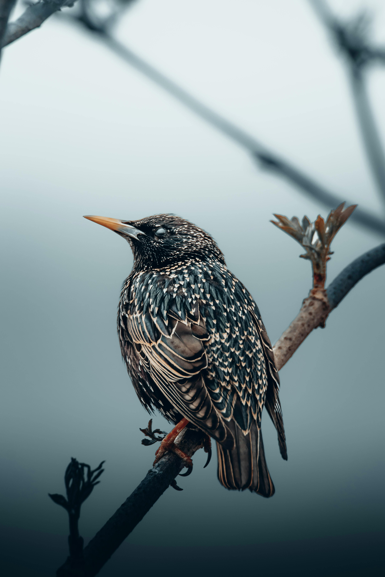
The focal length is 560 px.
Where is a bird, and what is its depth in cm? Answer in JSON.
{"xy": [197, 345], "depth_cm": 26.9}
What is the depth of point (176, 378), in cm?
26.4
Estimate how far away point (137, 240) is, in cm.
33.0
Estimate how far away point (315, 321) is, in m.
0.339
